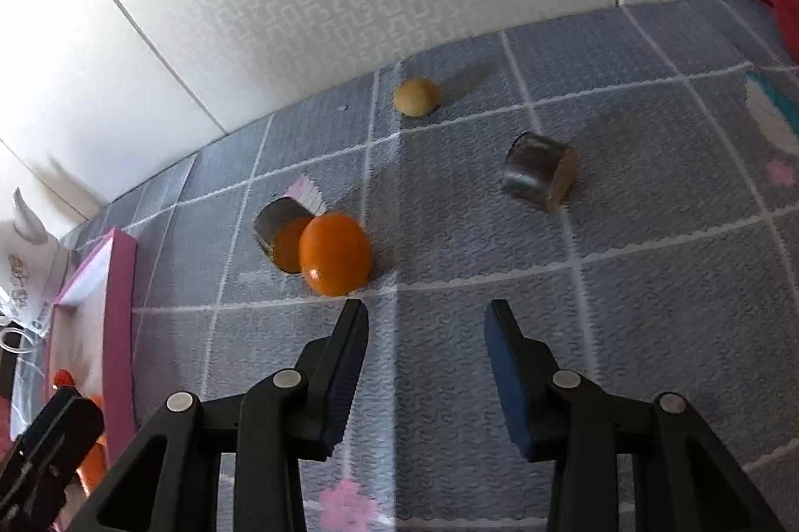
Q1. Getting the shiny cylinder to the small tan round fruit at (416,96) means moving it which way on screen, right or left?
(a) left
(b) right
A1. (b)

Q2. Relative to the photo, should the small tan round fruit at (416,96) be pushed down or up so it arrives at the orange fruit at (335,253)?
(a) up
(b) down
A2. (b)

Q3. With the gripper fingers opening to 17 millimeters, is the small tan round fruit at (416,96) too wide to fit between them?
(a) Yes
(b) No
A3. (a)

